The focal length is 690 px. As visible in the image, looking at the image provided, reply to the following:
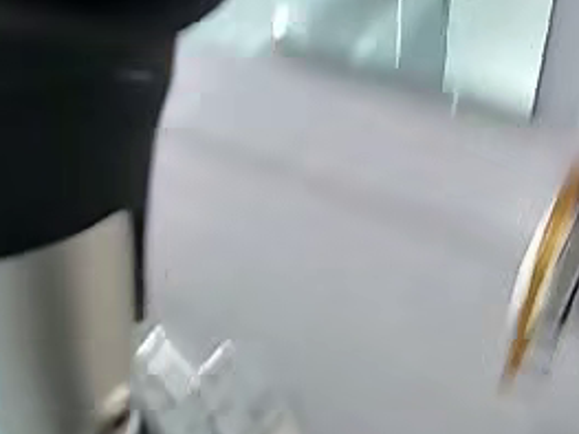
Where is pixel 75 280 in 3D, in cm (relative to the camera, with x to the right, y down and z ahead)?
(-2.4, 0.7, 8.6)

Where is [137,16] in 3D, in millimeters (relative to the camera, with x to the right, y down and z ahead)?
(-14, -19, 67)

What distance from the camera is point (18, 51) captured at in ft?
0.212

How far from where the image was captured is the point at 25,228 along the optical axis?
0.078 meters

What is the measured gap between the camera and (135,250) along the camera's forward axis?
3.65 inches

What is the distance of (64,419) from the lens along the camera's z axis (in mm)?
103

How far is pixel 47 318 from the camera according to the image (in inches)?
3.43

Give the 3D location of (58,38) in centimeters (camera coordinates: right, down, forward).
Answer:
(-2.0, -1.6, 6.5)

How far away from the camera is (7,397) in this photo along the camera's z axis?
95 millimetres

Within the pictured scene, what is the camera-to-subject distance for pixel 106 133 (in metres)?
0.077

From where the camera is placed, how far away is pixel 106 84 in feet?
0.237

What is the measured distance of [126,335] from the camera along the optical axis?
101 millimetres
